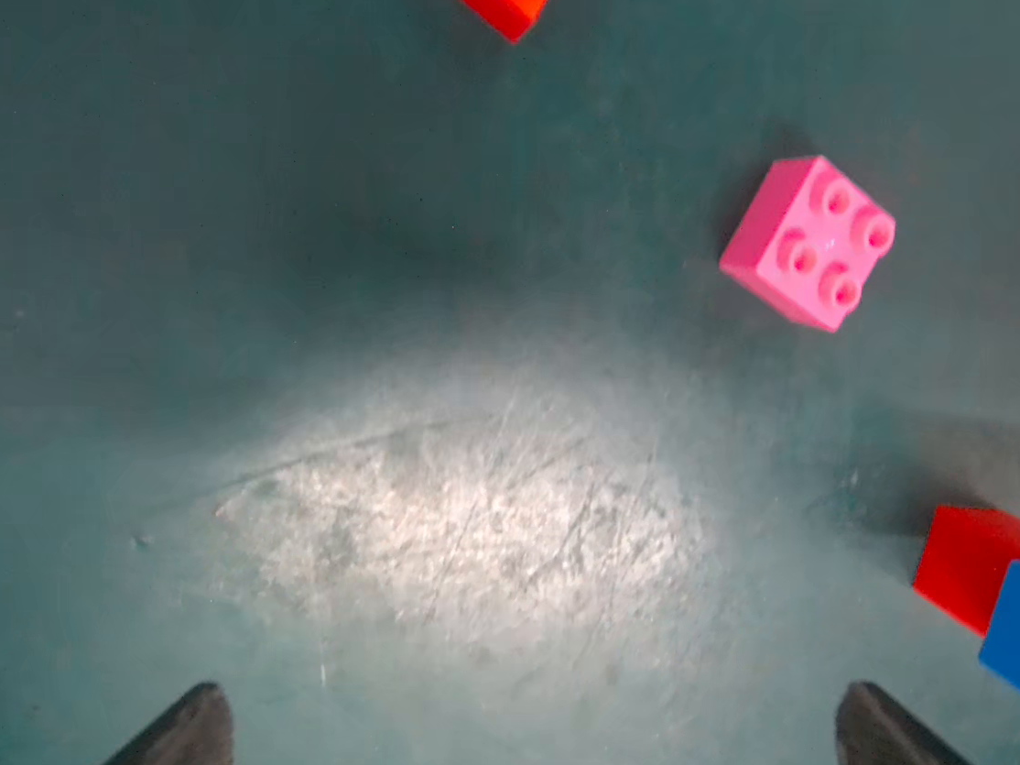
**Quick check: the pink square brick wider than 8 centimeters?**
no

